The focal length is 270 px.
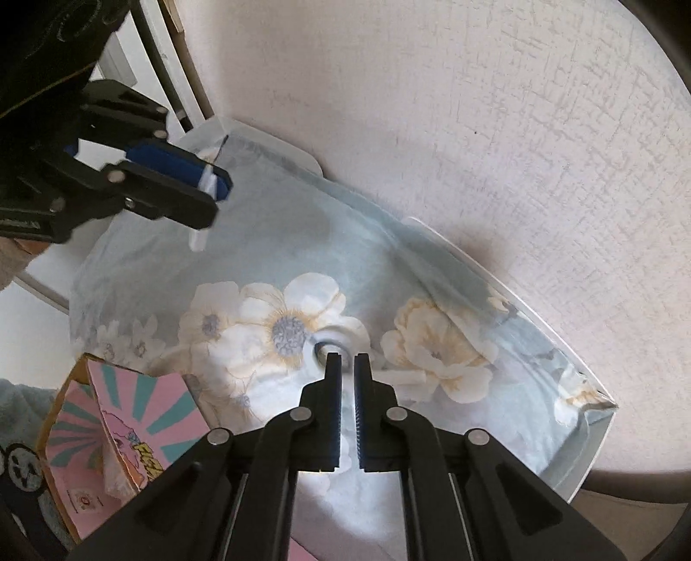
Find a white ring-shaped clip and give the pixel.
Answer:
[335, 337]

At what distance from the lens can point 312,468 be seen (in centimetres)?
6.3

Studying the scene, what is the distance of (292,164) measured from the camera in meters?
0.279

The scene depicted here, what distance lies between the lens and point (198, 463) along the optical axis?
2.10 inches

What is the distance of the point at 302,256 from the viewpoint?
24.1 centimetres

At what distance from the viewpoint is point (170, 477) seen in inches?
1.77

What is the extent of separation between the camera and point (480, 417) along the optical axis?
174 mm

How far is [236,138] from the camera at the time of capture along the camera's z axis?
0.331 metres

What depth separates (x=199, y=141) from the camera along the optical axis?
0.334 metres
